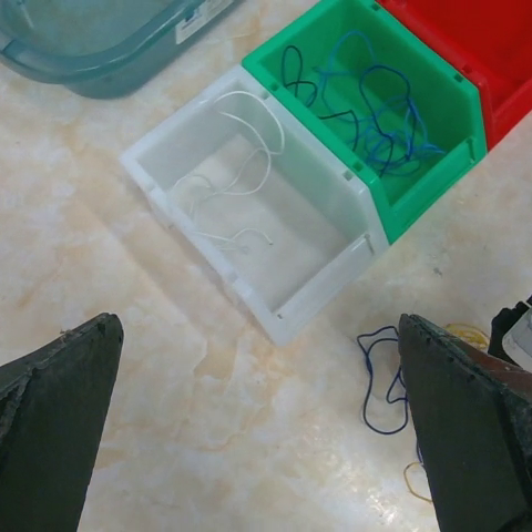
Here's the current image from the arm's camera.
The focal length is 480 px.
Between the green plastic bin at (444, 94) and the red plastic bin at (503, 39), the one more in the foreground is the green plastic bin.
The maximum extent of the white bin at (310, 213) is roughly eighteen centimetres.
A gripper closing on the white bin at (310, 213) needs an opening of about twelve centimetres.
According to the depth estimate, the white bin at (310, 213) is forty-two centimetres from the camera.
